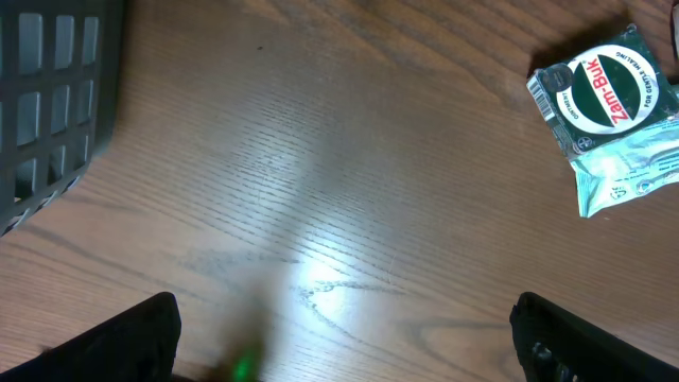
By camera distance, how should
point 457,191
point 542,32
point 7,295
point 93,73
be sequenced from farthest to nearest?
point 7,295, point 457,191, point 542,32, point 93,73

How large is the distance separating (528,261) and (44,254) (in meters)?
0.449

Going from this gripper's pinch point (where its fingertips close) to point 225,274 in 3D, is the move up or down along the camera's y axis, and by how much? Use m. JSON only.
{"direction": "down", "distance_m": 0.044}

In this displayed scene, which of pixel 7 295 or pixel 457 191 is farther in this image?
pixel 7 295

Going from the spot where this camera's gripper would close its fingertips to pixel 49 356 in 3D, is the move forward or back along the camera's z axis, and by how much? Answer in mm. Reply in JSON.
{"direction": "back", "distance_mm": 34}

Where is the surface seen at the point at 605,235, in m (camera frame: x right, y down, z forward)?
(0.226, 0.037, 0.293)

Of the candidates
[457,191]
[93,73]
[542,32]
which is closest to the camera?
[93,73]

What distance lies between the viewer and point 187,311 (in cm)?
34.1

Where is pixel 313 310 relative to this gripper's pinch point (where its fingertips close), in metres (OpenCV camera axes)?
(-0.027, 0.082, 0.240)

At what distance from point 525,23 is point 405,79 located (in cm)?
8.8

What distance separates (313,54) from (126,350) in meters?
0.221

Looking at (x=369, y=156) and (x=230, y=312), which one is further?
(x=230, y=312)

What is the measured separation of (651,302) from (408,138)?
0.924 ft

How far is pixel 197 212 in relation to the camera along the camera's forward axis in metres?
0.299

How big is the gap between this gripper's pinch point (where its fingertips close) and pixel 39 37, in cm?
18.8

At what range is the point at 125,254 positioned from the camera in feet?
1.044

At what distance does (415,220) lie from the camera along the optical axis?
294mm

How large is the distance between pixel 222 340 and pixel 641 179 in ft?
1.270

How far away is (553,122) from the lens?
0.239 metres

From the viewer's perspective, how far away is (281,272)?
320 millimetres

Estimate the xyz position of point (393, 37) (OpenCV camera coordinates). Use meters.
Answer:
(0.036, -0.109, 0.241)

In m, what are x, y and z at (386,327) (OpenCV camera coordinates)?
(0.044, 0.134, 0.340)

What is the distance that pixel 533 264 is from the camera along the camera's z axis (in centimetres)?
30.6

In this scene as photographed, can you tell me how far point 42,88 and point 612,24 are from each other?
34.7cm

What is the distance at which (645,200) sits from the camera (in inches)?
11.00

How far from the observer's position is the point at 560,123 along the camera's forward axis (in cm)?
23.1

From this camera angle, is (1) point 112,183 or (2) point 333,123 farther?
(1) point 112,183
